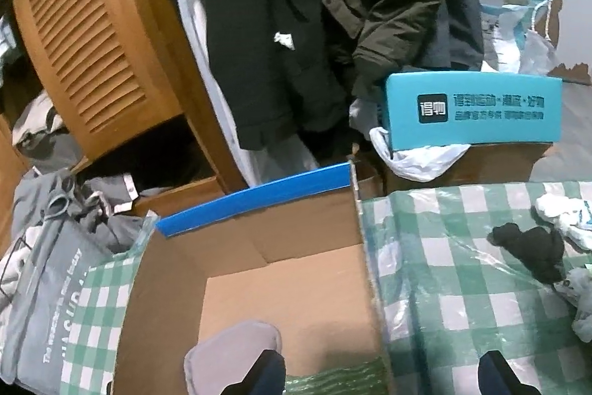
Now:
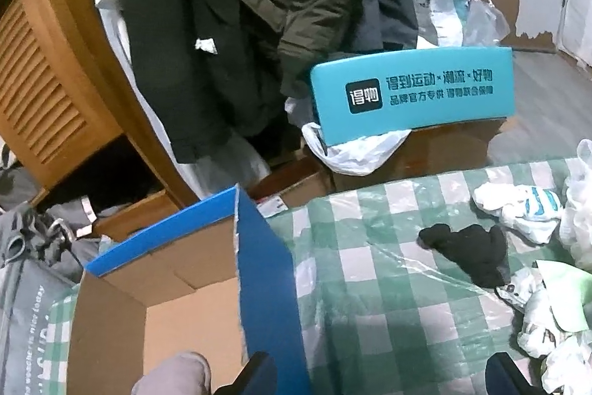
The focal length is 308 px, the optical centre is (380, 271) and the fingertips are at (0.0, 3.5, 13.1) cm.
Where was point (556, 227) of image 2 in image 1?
out of view
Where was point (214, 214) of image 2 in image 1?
[322, 185]
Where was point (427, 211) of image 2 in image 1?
[496, 214]
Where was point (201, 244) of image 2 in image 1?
[293, 216]
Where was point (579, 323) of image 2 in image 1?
out of view
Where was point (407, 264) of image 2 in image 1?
[480, 256]
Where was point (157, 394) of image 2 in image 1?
[217, 360]
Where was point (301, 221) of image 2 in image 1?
[383, 210]
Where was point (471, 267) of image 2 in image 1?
[533, 263]
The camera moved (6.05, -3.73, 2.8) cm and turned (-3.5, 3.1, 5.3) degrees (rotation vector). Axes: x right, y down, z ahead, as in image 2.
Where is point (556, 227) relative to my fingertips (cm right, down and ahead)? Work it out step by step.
Same point in image 1: out of view, so can't triangulate
Depth ≈ 27.7 cm
Right of the camera ≈ 18.2 cm
Down from the camera ≈ -4.5 cm
From the fingertips = (right, down, depth) − fingertips = (18.2, -4.5, 27.7) − (0.0, 3.5, 13.1) = (18.2, -8.0, 14.6) cm
Is that point where the fingertips would close? no
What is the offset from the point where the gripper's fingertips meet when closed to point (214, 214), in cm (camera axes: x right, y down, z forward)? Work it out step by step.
Same point in image 1: (322, 185)
Lens distortion: too large to triangulate
Depth ≈ 22.2 cm
Right of the camera ≈ -13.5 cm
Down from the camera ≈ -4.6 cm
From the fingertips = (right, down, depth) − fingertips = (-13.5, -4.6, 22.2) − (0.0, 3.5, 13.1) = (-13.5, -8.1, 9.1) cm
Is that point where the fingertips would close? no
